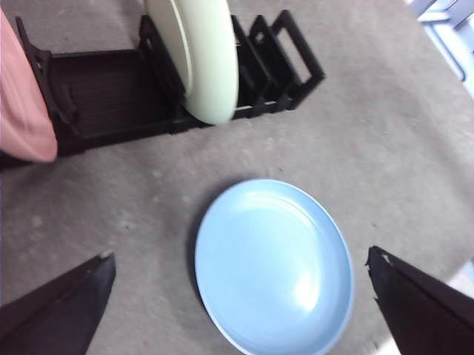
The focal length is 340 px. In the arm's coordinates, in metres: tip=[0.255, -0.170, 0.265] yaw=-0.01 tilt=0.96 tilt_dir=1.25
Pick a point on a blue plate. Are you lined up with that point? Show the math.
Blue plate: at (274, 267)
Spot straight below the gripper: (144, 332)
Error right in the picture ≈ 0.137 m
Error up in the picture ≈ 0.072 m
Picture right, in the arm's axes = (cos(yaw), sin(yaw)) = (cos(-0.01), sin(-0.01)) = (1.000, -0.010)
Picture up, in the arm's axes = (-sin(yaw), cos(yaw)) = (0.010, 1.000)
Move = error right * picture right + error up * picture up = 0.137 * (1.000, -0.010) + 0.072 * (0.010, 1.000) = (0.138, 0.071) m
New position = tip + move = (0.255, -0.170) + (0.138, 0.071) = (0.393, -0.099) m
Length of the move = sqrt(0.138^2 + 0.071^2) = 0.155 m
Lined up (within 0.02 m)? 0.155 >= 0.02, so no
